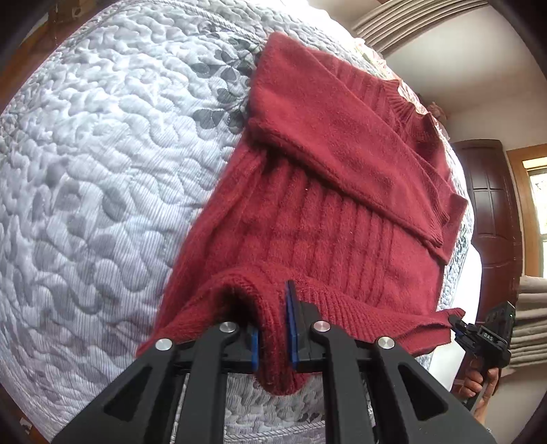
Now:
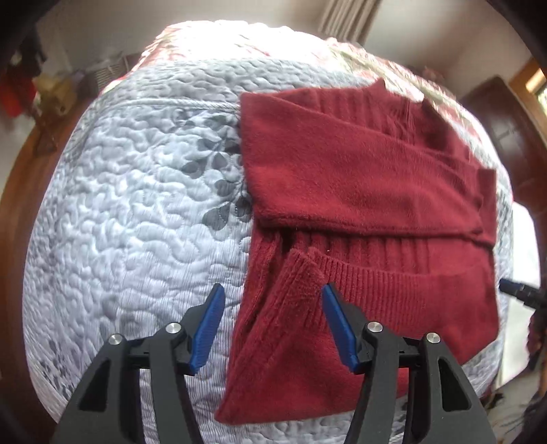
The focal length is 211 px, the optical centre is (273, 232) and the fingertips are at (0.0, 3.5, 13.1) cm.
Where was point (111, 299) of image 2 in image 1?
[62, 162]
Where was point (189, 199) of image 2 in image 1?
[187, 92]
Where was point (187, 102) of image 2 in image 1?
[220, 19]
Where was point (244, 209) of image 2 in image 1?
[237, 122]
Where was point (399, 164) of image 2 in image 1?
[388, 150]
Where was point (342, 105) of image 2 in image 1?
[356, 82]
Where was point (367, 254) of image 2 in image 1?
[340, 210]
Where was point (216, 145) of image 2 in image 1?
[231, 61]
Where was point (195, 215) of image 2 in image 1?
[188, 107]
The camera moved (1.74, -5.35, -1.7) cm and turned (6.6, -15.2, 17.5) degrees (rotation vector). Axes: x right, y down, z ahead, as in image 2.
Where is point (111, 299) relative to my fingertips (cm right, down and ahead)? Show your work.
Same point in image 1: (62, 162)
Lens distortion: too large to triangulate
Estimated depth ~ 14.0 cm
Right of the camera ~ -14.5 cm
Down from the camera ~ 6.0 cm
Offset = (right, down, depth) - fingertips = (-14.5, 6.0, 14.0) - (0.0, 3.5, 13.1) = (-14.5, 2.5, 0.9) cm
Between the fingers? no
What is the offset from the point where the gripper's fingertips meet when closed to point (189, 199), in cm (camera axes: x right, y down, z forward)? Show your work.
Same point in image 1: (187, 92)
Lens distortion: too large to triangulate
Estimated depth ~ 19.8 cm
Right of the camera ~ -8.4 cm
Down from the camera ~ -3.3 cm
Offset = (right, down, depth) - fingertips = (-8.4, -3.3, 19.8) - (0.0, 3.5, 13.1) = (-8.4, -6.8, 6.7) cm
Between the fingers? no
